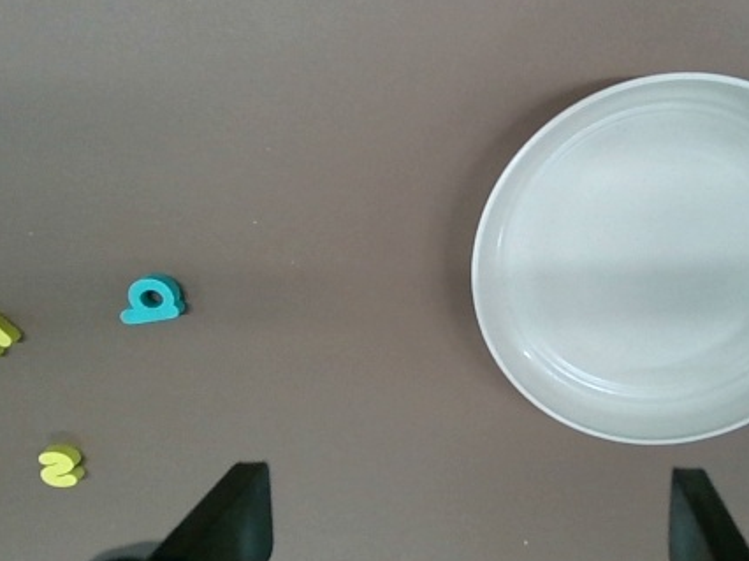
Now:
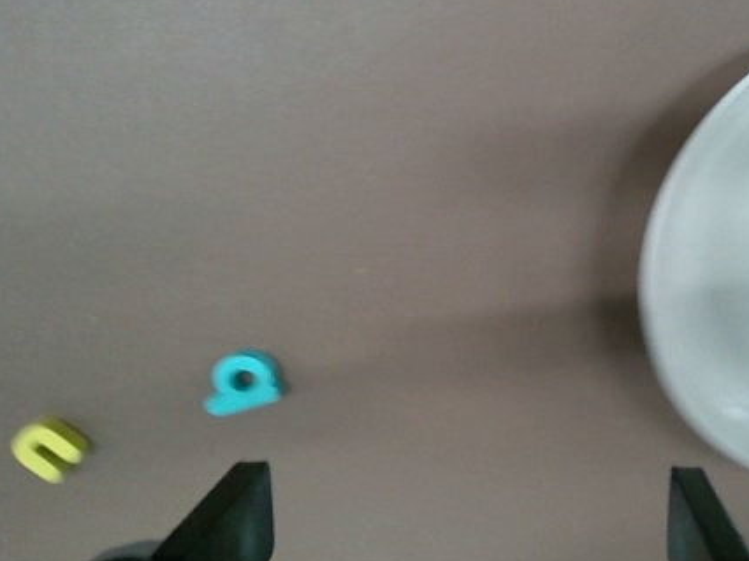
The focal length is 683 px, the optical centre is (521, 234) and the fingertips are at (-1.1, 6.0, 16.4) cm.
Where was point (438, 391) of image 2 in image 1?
[314, 327]
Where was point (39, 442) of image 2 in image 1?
out of view
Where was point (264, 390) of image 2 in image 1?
[168, 309]
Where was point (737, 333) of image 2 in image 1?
[551, 313]
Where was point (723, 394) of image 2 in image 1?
[537, 361]
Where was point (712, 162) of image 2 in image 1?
[537, 173]
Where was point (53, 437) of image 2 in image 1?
out of view
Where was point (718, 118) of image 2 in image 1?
[540, 139]
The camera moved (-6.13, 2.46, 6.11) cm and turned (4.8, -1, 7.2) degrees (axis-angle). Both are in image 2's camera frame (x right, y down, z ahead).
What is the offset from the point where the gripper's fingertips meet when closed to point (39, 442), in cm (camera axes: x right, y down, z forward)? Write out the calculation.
Same point in image 1: out of view, so can't triangulate
Depth: about 29.5 cm
Right of the camera: about -21.1 cm
Down from the camera: about 9.1 cm
Offset = (right, down, depth) - fingertips = (-21.1, 9.1, 29.5) - (-1.1, 6.0, 16.4) = (-20.0, 3.1, 13.1) cm
Between the fingers? no
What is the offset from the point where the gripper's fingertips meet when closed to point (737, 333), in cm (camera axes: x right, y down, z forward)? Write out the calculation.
Same point in image 1: (551, 313)
Lens distortion: small
Corrected for the turn = (551, 313) rotated by (-4.8, 1, -7.2) degrees = (577, 366)
Shift in x = 577 - 737 = -160 px
Pixels from centre = 577 - 521 = 56 px
Depth = (focal length * move right - pixels from centre * move ahead) / shift = (683 * (-6.13) - 56 * 6.11) / (-160) = (-4186.79 - 342.16) / (-160) = -4528.95 / (-160) = 28.3 cm
Right of the camera = (x - centre x) * depth / focal length = (737 - 521) * 28.3 / 683 = 8.9 cm
Down from the camera = (y - centre y) * depth / focal length = (333 - 234) * 28.3 / 683 = 4.1 cm
Offset = (right, down, depth) - fingertips = (8.9, 4.1, 28.3) - (-1.1, 6.0, 16.4) = (10.0, -1.9, 11.9) cm
Between the fingers? no
